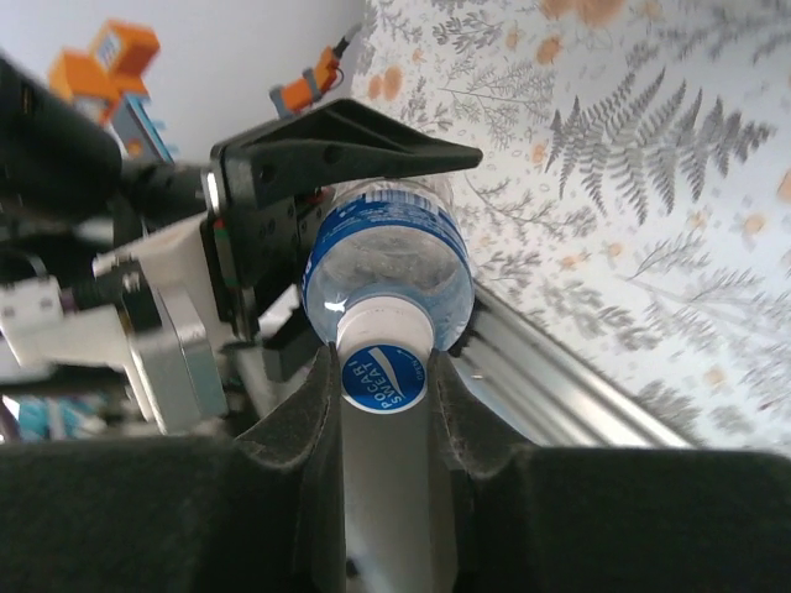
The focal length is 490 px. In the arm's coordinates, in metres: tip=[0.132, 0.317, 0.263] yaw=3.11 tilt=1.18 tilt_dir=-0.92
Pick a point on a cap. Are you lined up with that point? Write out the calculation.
Cap: pixel (382, 377)
Going straight down, the gripper lands at: (392, 357)
Offset right in the image ≈ 0.005 m (measured in the arm's xy plane; from this camera angle, the point appears left of the landing spot)
Offset up in the image ≈ -0.004 m
Image right, in the arm's axes = (cos(yaw), sin(yaw)) = (cos(3.11), sin(3.11)) = (-1.000, 0.032)
Image up, in the arm's axes = (-sin(yaw), cos(yaw)) = (-0.032, -1.000)
Move = offset right × image right + offset up × image up = 0.005 × (-1.000, 0.032) + (-0.004) × (-0.032, -1.000) = (-0.005, 0.004) m
New position = tip + move = (0.132, 0.317) + (-0.005, 0.004) = (0.127, 0.321) m
Length of the move = √((-0.005)² + 0.004²) = 0.006 m
Lined up (within 0.02 m)? 0.006 < 0.02, so yes
